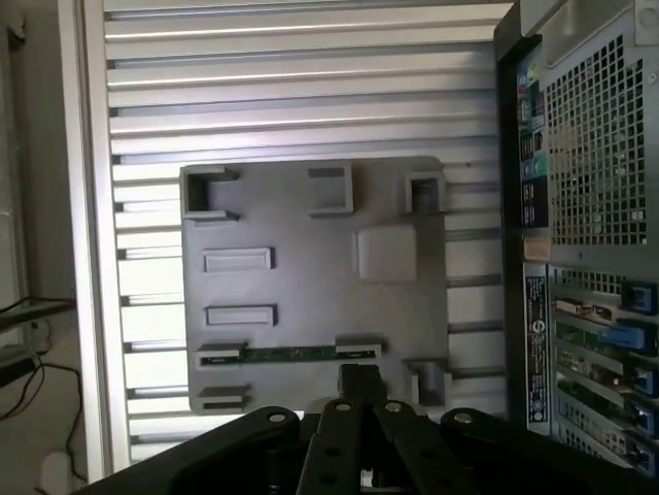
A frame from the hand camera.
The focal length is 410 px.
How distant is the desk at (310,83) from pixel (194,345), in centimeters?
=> 24.1 cm.
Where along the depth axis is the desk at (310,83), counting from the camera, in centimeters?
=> 34.1 cm.
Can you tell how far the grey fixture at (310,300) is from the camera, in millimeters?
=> 334 mm.
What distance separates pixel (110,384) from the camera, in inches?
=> 13.5 in.
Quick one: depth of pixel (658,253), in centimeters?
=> 19.2 cm.
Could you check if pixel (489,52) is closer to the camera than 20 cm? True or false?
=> False.
